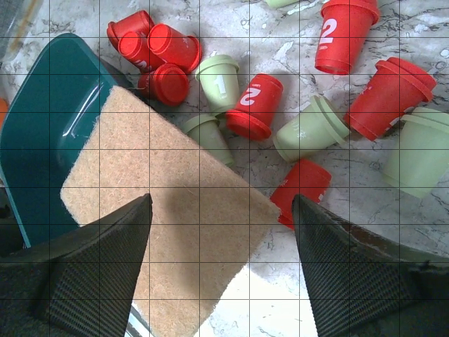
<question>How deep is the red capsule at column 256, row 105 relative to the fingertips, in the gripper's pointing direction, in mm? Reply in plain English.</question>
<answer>The forward distance from the fingertips along the approach axis to the red capsule at column 256, row 105 is 75 mm.</answer>
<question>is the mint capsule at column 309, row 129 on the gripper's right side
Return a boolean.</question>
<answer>true</answer>
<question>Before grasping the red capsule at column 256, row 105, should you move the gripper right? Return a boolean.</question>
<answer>true</answer>
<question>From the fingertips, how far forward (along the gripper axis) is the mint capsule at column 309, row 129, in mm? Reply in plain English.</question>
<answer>Projected onto the approach axis, the distance from the fingertips to the mint capsule at column 309, row 129 comes to 47 mm.</answer>
